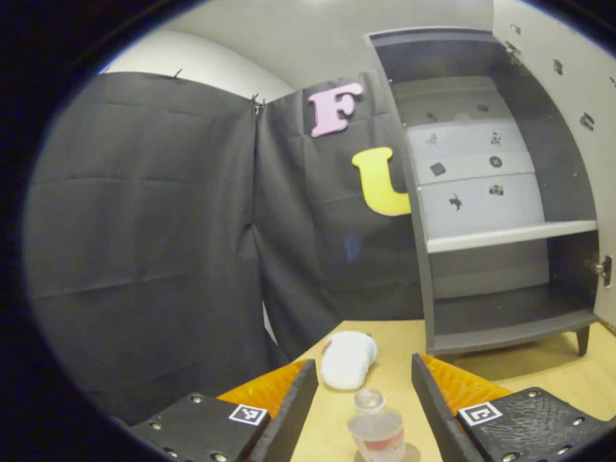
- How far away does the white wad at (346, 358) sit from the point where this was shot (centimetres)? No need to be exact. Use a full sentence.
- Seen from the camera, the white wad at (346, 358) lies at a depth of 44 cm.
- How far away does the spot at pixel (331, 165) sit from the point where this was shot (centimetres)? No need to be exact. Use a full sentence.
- The range from the camera to the spot at pixel (331, 165) is 99 cm.
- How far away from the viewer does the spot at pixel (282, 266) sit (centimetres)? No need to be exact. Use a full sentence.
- In this image, the depth of the spot at pixel (282, 266) is roughly 108 cm.
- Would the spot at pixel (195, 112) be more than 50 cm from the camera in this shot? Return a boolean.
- true
